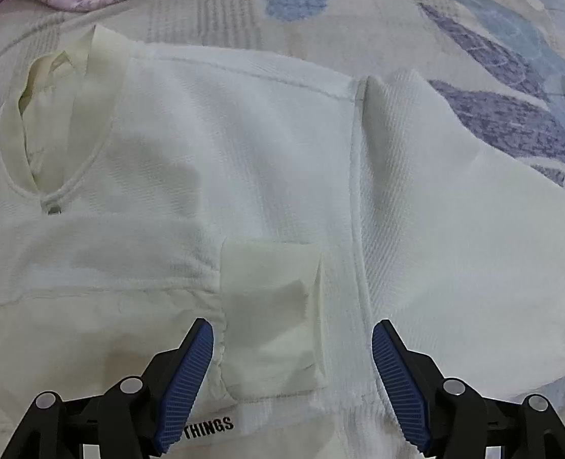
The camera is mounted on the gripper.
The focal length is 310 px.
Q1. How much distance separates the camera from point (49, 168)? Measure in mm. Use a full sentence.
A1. Point (49, 168) has a depth from the camera of 208 mm.

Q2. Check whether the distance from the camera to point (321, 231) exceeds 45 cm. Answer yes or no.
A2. No.

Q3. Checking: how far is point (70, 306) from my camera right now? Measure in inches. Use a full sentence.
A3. In camera coordinates, point (70, 306) has a depth of 7.3 in.

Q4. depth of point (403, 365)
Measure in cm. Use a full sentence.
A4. Measured from the camera, point (403, 365) is 8.4 cm away.

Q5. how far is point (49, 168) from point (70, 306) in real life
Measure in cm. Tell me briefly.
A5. Straight-line distance, point (70, 306) to point (49, 168): 11.9 cm.

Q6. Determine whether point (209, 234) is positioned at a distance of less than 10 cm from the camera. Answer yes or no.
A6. No.

